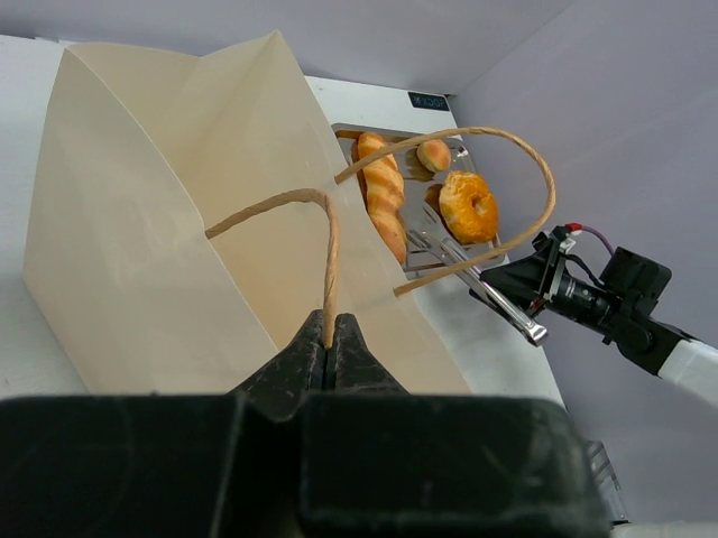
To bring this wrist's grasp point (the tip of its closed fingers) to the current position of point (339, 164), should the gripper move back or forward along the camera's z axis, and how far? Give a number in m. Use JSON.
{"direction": "forward", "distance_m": 0.099}

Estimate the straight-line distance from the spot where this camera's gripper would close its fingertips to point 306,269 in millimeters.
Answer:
149

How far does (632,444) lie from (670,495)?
9.3 centimetres

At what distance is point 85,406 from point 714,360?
627mm

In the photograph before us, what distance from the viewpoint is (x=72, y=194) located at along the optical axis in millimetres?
231

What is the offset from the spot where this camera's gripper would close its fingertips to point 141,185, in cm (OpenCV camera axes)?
(-9.1, -5.7, 5.2)

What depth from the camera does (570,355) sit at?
0.83 m

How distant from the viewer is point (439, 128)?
2.775 ft

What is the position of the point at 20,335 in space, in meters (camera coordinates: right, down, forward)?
(-0.295, 0.056, 0.389)

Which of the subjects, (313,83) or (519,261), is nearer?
(519,261)

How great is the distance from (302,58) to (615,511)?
944 millimetres

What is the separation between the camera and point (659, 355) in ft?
1.71

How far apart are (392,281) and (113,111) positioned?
0.16 metres

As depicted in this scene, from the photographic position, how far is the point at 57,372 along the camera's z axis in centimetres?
39.6

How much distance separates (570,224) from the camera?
0.67 m

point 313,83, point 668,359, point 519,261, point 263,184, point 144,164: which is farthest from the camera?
point 313,83

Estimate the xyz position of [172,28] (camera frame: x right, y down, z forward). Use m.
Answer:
(-0.213, -0.293, 0.522)

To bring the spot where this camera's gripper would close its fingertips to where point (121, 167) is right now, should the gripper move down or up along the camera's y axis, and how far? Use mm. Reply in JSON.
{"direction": "up", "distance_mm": 66}

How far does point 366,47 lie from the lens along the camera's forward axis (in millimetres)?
672

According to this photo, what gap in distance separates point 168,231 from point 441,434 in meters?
0.20

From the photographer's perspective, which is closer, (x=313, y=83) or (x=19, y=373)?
(x=19, y=373)

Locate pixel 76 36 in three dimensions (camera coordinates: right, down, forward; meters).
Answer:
(-0.311, -0.269, 0.495)

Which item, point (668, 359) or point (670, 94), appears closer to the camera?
point (668, 359)

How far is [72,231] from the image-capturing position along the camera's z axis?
249mm

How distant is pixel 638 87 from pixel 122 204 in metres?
0.77

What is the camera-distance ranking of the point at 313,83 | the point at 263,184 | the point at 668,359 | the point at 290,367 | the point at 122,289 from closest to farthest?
the point at 290,367, the point at 122,289, the point at 263,184, the point at 668,359, the point at 313,83

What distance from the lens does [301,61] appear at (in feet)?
2.15
